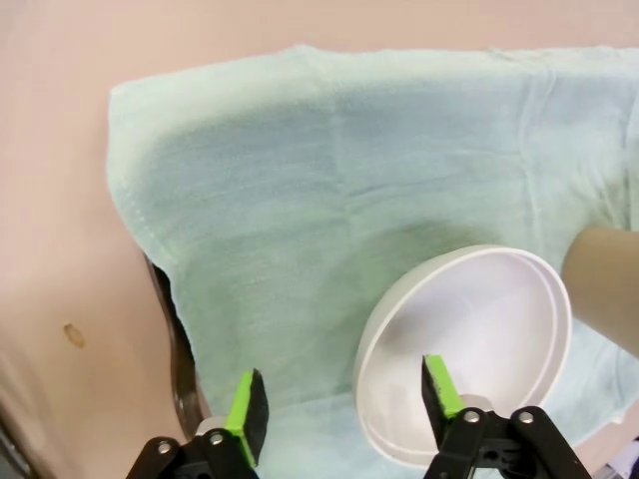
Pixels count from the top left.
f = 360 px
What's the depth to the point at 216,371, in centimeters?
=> 17.7 cm
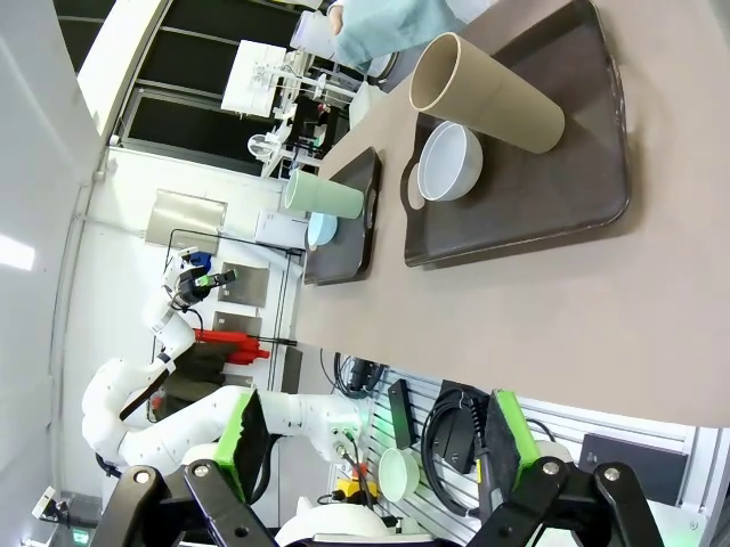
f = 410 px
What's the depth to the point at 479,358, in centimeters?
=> 48.8 cm
